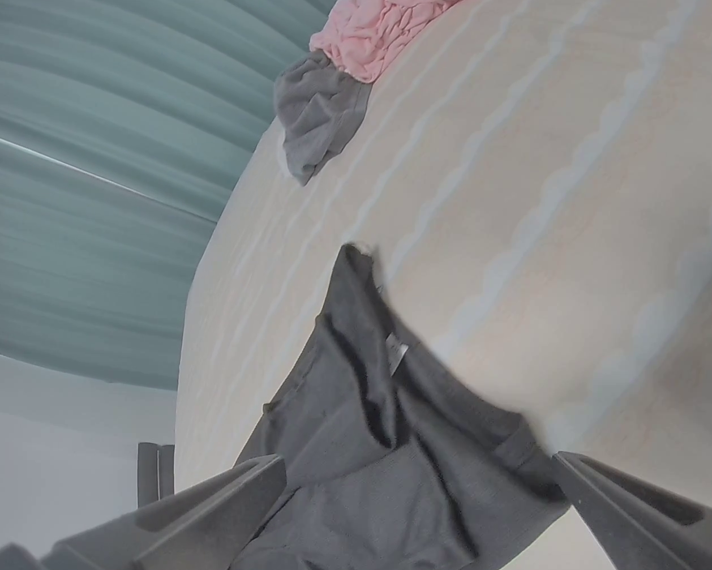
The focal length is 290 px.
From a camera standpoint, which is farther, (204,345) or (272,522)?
(204,345)

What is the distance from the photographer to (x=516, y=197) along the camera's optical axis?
0.15 meters

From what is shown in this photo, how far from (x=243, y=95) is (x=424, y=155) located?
146.4 centimetres

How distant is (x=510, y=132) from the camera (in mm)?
162

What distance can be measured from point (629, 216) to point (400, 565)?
20.8cm

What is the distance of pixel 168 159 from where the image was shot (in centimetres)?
134.5

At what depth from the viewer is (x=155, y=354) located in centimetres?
206.6

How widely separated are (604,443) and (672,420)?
0.03 metres

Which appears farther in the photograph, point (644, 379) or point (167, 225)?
point (167, 225)

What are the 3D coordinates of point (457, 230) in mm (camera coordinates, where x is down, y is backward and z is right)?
(-34, -173, 62)

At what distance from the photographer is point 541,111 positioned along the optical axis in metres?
0.15

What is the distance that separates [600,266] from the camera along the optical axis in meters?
0.10

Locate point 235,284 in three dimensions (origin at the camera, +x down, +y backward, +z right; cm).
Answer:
(-0.4, -58.4, -24.3)

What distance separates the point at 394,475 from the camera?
14.0 centimetres

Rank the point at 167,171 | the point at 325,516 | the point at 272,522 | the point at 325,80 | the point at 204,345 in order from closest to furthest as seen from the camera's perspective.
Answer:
the point at 325,516 < the point at 272,522 < the point at 325,80 < the point at 204,345 < the point at 167,171

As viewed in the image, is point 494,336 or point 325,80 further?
point 325,80

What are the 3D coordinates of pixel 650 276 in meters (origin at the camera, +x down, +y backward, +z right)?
(-0.007, -0.081, 0.116)

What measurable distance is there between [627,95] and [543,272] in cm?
11.7

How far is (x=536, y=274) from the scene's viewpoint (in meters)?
0.12

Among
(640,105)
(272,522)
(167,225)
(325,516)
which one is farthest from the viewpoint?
(167,225)

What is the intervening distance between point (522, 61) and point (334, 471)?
1.068 ft

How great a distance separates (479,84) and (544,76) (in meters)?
0.06

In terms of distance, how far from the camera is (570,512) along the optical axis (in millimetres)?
75
